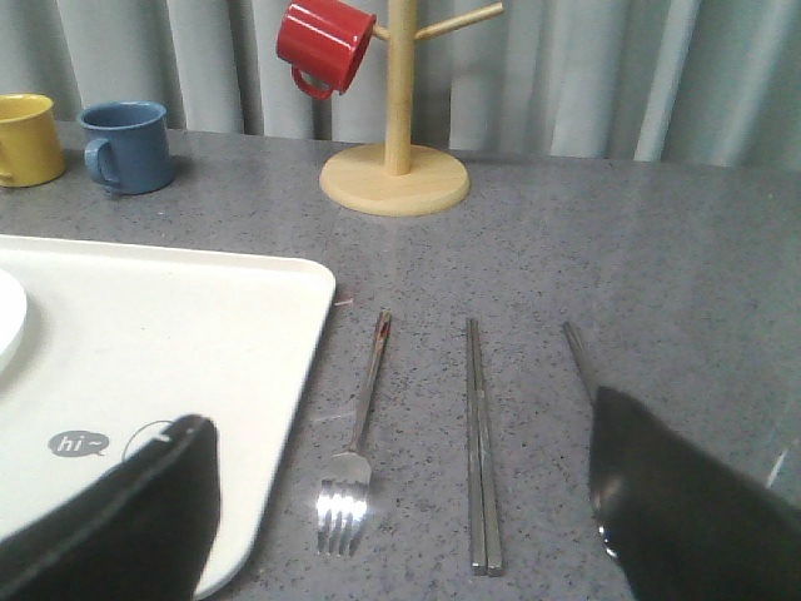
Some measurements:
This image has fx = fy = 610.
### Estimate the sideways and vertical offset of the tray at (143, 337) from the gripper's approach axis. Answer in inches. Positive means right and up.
(-6.7, -4.1)

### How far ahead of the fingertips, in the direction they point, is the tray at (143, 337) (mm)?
270

